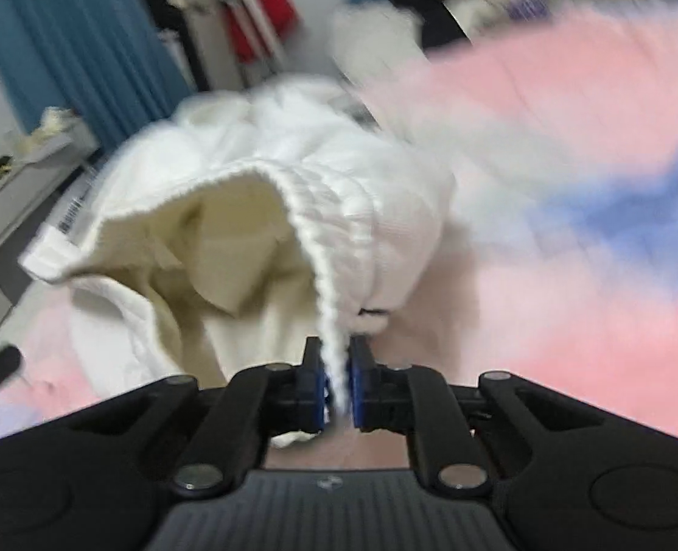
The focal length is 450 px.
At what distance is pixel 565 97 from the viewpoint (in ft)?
1.351

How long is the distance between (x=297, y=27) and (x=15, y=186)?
3.856ft

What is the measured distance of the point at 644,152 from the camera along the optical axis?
0.330m

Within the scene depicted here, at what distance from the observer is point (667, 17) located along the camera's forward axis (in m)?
0.416

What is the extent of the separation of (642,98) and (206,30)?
0.975 metres

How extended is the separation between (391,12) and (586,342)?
1.184m

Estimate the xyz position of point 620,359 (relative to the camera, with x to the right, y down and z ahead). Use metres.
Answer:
(0.159, 0.050, 0.219)

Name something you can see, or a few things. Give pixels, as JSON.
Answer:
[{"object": "sweatpants", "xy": [276, 203]}]

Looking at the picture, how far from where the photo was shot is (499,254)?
0.311m

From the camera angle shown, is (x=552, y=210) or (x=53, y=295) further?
(x=53, y=295)

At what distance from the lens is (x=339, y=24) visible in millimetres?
1220

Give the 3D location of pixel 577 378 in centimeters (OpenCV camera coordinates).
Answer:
(13.1, 5.8, 22.1)

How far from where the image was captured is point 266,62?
1.330m

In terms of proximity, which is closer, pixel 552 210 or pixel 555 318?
pixel 555 318

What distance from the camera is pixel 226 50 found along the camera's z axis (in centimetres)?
111.1

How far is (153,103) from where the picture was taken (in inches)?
65.16

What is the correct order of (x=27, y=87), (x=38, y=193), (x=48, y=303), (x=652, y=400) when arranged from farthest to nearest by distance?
(x=27, y=87) > (x=38, y=193) > (x=48, y=303) > (x=652, y=400)
